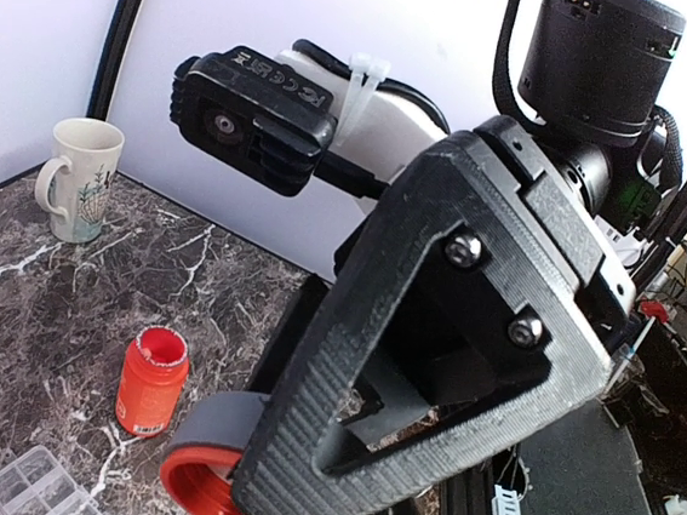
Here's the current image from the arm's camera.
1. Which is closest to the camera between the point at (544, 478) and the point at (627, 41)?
Of the point at (544, 478) and the point at (627, 41), the camera is closer to the point at (627, 41).
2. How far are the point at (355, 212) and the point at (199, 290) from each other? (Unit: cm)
distance from the point at (355, 212) to the point at (199, 290) is roughly 28.4 cm
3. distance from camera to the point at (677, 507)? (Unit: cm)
The depth at the point at (677, 507) is 52.5 cm.
